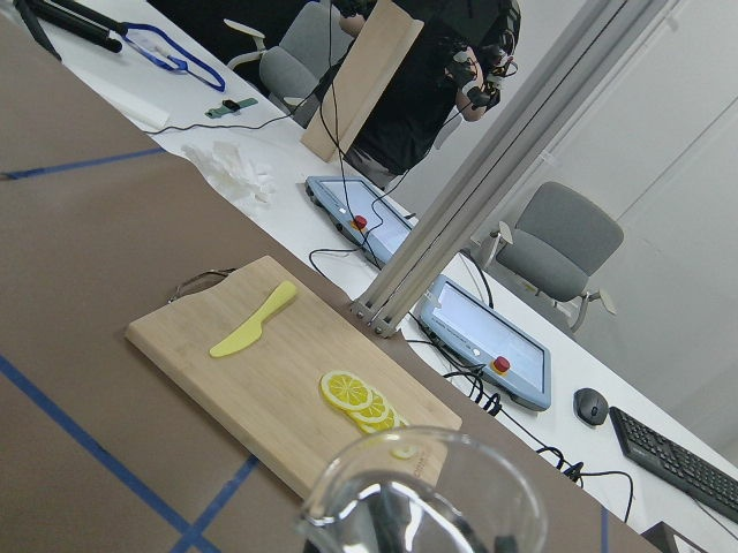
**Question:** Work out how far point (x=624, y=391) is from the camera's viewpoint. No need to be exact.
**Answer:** 4 ft.

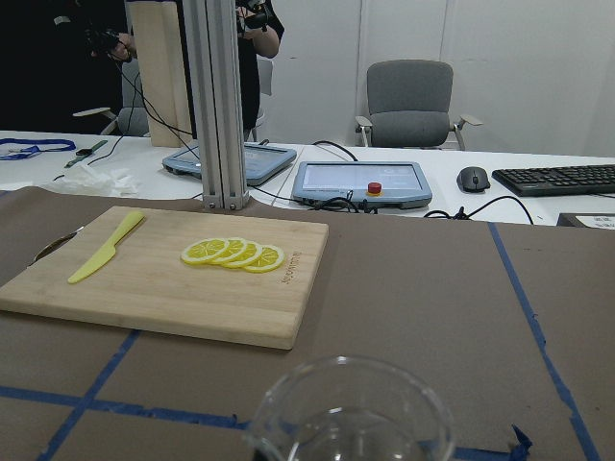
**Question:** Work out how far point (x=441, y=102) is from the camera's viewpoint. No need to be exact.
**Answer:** 7 ft.

